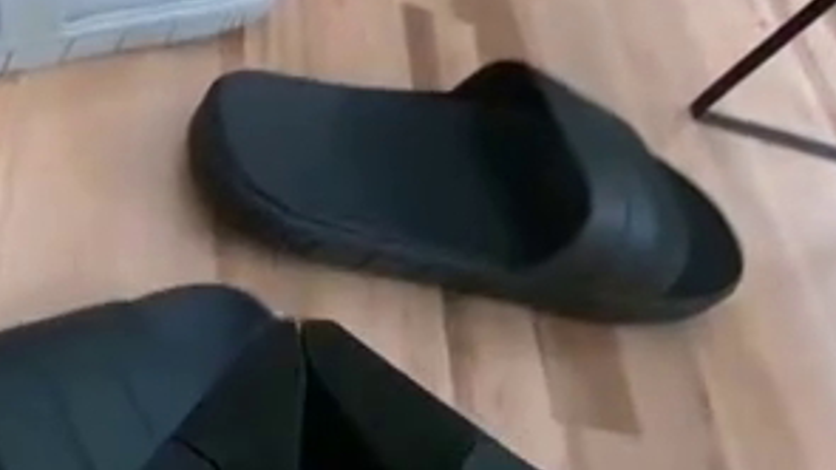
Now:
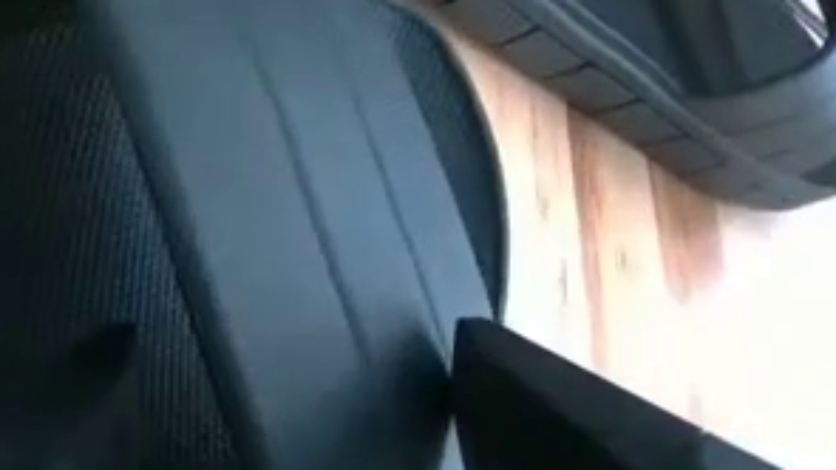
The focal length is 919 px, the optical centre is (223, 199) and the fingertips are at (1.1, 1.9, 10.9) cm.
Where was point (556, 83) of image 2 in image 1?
[423, 278]
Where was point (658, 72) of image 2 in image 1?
[484, 257]
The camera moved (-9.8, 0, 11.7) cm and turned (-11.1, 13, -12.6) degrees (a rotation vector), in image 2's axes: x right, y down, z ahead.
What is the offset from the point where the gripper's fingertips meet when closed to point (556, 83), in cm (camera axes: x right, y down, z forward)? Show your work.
In image 1: (423, 278)
Lens distortion: small
Corrected for the turn = (423, 278) rotated by (11.1, -13, 12.6) degrees = (210, 118)
Shift in x = 210 - 556 = -346 px
Pixels from centre = 210 - 223 = -13 px
Depth = (focal length * move right - pixels from centre * move ahead) / shift = (919 * (-9.8) - (-13) * 11.7) / (-346) = (-9006.2 - (-152.1)) / (-346) = -8854.1 / (-346) = 25.6 cm
Right of the camera = (x - centre x) * depth / focal length = (556 - 223) * 25.6 / 919 = 9.3 cm
Down from the camera = (y - centre y) * depth / focal length = (83 - 199) * 25.6 / 919 = -3.2 cm
Offset = (right, down, depth) - fingertips = (9.3, -3.2, 25.6) - (1.1, 1.9, 10.9) = (8.2, -5.1, 14.7) cm
Between the fingers? no
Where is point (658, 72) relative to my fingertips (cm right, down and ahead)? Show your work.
In image 1: (484, 257)
Lens distortion: small
Corrected for the turn = (484, 257) rotated by (11.1, -13, 12.6) degrees = (271, 111)
Shift in x = 271 - 658 = -387 px
Pixels from centre = 271 - 223 = 48 px
Depth = (focal length * move right - pixels from centre * move ahead) / shift = (919 * (-9.8) - 48 * 11.7) / (-387) = (-9006.2 - 561.6) / (-387) = -9567.8 / (-387) = 24.7 cm
Right of the camera = (x - centre x) * depth / focal length = (658 - 223) * 24.7 / 919 = 11.7 cm
Down from the camera = (y - centre y) * depth / focal length = (72 - 199) * 24.7 / 919 = -3.4 cm
Offset = (right, down, depth) - fingertips = (11.7, -3.4, 24.7) - (1.1, 1.9, 10.9) = (10.6, -5.3, 13.8) cm
Between the fingers? no
